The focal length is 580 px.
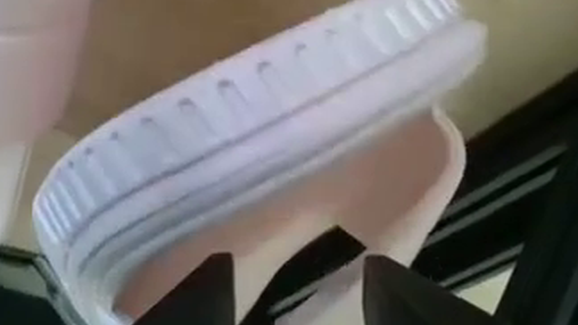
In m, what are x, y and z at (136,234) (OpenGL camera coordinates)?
(-0.026, -0.012, -0.097)

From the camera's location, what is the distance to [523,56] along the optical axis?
0.624 ft

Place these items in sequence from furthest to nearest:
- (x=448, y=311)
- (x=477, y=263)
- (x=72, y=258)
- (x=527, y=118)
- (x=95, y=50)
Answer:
(x=477, y=263) → (x=527, y=118) → (x=95, y=50) → (x=72, y=258) → (x=448, y=311)

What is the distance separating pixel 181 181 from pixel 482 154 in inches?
6.00

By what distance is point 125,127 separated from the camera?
0.098 meters

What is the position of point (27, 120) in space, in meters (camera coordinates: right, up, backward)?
(-0.052, 0.008, -0.112)

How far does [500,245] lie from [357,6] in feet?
0.525

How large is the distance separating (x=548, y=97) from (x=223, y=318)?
0.164 m

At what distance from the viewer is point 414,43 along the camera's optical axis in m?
0.103

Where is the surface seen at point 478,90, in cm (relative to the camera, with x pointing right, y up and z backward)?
(6.5, 2.5, -20.1)

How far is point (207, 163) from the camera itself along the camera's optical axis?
95 mm

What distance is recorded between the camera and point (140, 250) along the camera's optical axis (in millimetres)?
99

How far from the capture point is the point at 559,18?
0.584ft

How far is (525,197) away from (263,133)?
0.157 m

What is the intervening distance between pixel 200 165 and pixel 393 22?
0.137 feet

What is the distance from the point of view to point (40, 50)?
0.108 meters

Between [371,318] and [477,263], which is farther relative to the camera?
[477,263]

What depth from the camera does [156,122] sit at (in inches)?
3.83

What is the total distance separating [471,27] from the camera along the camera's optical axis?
10.9 centimetres

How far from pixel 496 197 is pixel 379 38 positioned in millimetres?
140

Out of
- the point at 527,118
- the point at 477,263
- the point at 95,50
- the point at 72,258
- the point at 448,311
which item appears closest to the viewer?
the point at 448,311

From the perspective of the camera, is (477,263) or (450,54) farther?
(477,263)

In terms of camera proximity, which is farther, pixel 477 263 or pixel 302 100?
pixel 477 263
